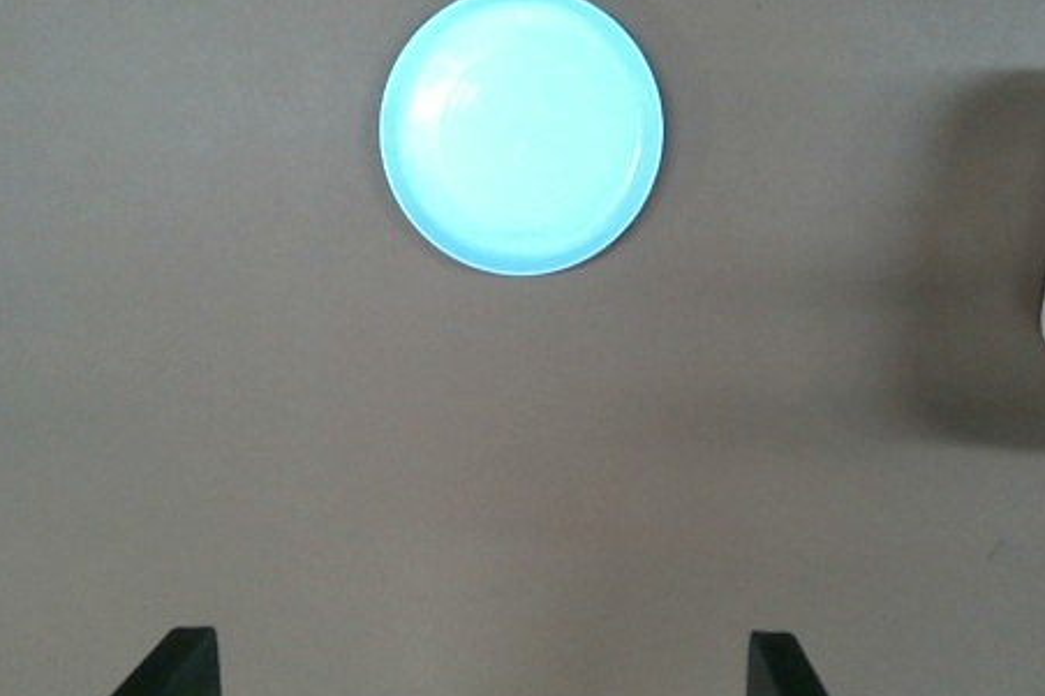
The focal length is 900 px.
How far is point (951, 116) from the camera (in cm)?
59.1
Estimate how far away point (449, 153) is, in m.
0.598
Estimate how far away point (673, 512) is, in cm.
65.2
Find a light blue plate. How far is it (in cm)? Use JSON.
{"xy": [523, 126], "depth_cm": 59.4}
